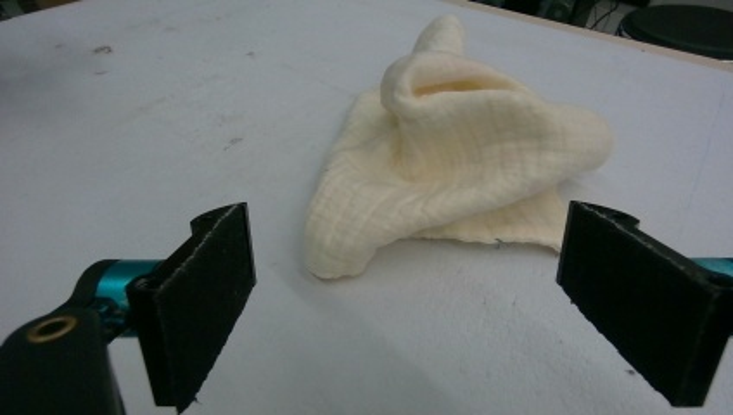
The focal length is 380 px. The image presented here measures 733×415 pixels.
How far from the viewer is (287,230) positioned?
20.6 centimetres

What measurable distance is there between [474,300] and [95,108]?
1.056ft

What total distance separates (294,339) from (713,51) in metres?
1.089

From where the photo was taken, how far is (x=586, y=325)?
0.536 feet

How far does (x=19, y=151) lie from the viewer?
0.263m

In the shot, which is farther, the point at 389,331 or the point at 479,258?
the point at 479,258

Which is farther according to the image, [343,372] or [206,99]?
[206,99]

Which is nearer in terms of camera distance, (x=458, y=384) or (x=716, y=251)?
(x=458, y=384)

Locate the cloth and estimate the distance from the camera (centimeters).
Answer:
[450, 151], 19.2 centimeters

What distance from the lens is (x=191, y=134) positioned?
27.3 cm

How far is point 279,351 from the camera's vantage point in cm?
15.9

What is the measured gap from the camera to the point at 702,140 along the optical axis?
25.5 centimetres

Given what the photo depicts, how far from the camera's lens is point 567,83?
31.4cm

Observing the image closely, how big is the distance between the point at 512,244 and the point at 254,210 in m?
0.144

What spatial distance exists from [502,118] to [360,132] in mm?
92

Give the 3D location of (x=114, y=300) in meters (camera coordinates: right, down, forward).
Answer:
(-0.044, 0.016, 0.066)

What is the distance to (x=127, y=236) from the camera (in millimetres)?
206

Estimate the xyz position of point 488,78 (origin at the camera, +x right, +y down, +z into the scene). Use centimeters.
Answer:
(6.3, -6.6, 19.3)
